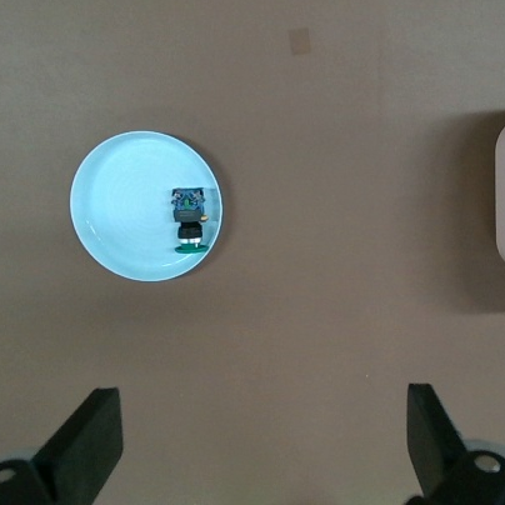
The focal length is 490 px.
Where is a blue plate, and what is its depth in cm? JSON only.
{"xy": [111, 206], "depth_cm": 60.1}
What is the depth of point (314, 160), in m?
0.595
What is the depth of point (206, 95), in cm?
58.2
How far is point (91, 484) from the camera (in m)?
0.129
